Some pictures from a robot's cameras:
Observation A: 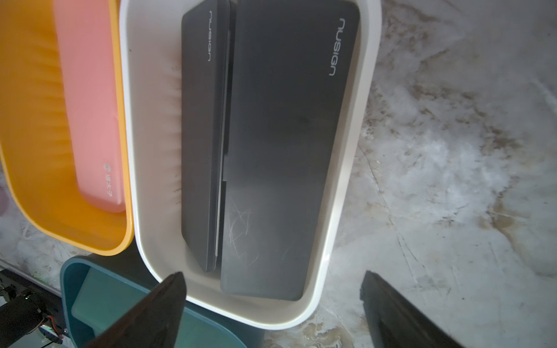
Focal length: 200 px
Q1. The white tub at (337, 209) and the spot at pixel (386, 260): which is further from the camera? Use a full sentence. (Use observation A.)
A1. Between the white tub at (337, 209) and the spot at pixel (386, 260), the more distant from the lens is the spot at pixel (386, 260).

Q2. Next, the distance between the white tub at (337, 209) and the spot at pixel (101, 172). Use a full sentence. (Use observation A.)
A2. The 3D distance between the white tub at (337, 209) and the spot at pixel (101, 172) comes to 257 mm.

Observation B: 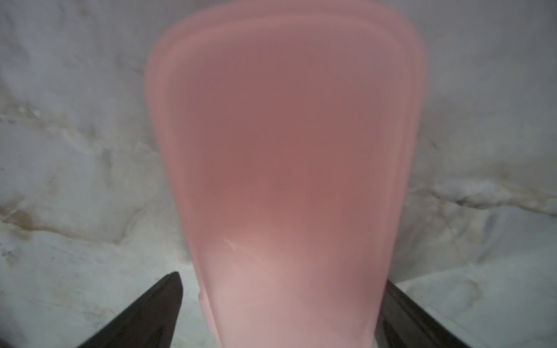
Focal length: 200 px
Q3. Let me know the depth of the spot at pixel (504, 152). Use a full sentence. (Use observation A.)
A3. The spot at pixel (504, 152) appears at a camera distance of 147 mm.

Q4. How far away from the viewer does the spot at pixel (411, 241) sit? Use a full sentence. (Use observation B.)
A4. The estimated depth of the spot at pixel (411, 241) from the camera is 83 mm.

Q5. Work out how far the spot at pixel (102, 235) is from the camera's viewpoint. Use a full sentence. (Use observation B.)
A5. The camera sees the spot at pixel (102, 235) at a depth of 102 mm.

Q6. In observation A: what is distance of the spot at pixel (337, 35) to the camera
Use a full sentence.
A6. The spot at pixel (337, 35) sits 109 mm from the camera.

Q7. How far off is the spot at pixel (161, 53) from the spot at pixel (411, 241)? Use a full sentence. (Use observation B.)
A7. The distance from the spot at pixel (411, 241) to the spot at pixel (161, 53) is 117 mm.

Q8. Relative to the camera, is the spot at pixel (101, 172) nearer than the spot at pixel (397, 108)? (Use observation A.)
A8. no

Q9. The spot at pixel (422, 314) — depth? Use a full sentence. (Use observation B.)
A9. The camera is separated from the spot at pixel (422, 314) by 66 mm.

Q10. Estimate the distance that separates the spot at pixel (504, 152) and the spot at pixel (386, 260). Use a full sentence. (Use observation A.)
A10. A string stretched from the spot at pixel (504, 152) to the spot at pixel (386, 260) would measure 121 mm.

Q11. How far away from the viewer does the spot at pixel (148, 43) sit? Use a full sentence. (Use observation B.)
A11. The picture puts the spot at pixel (148, 43) at a depth of 65 mm.

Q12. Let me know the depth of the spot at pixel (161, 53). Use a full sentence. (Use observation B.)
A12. Relative to the camera, the spot at pixel (161, 53) sits at a depth of 66 mm.

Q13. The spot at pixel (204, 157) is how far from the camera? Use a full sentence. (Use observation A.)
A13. The distance between the lens and the spot at pixel (204, 157) is 148 mm.

